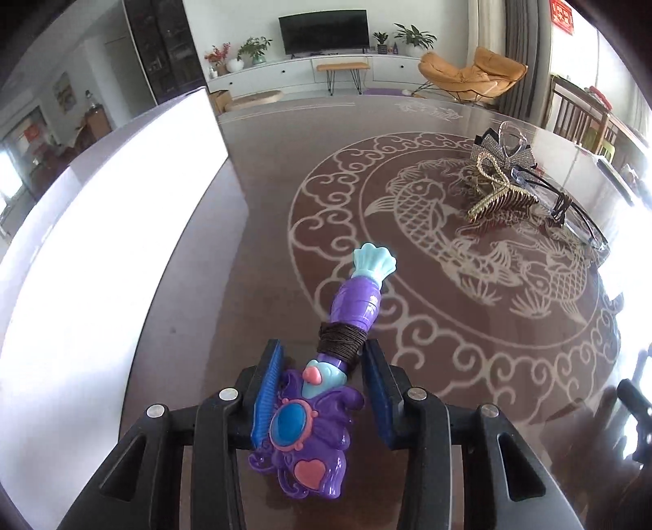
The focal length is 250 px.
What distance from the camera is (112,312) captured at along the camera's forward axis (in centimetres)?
12.5

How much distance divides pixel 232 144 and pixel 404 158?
0.238 metres

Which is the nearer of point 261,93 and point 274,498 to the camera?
point 274,498

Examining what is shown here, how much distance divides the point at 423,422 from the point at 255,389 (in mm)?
57

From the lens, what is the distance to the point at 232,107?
6.301ft

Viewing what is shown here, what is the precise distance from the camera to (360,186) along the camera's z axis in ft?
0.688

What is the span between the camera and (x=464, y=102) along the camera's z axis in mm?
1244

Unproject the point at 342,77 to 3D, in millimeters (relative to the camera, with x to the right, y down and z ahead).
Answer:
(224, -2031, 1861)

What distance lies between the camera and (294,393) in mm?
97

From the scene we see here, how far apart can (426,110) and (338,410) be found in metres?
0.451

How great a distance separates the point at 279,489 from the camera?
0.095 metres

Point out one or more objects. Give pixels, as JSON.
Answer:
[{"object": "white panel", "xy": [102, 252]}]

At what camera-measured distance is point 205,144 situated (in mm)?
220

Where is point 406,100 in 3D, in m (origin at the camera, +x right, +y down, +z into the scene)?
(0.162, -0.344, 0.358)

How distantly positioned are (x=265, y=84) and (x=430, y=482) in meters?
2.962

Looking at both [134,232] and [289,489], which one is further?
[134,232]

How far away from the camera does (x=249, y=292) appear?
6.38 inches
